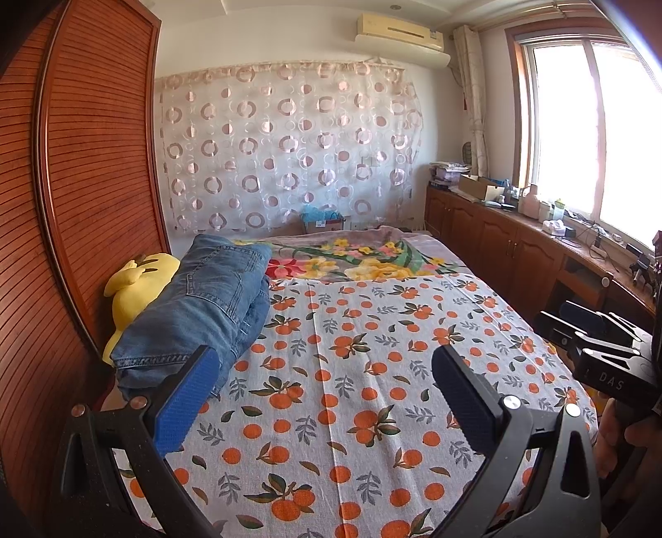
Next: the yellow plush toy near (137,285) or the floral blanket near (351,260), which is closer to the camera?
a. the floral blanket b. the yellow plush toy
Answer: b.
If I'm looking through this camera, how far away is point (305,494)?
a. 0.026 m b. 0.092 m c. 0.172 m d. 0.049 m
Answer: c.
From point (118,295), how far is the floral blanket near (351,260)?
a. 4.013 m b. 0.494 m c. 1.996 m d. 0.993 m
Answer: d.
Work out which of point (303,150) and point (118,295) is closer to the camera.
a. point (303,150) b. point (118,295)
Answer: b.
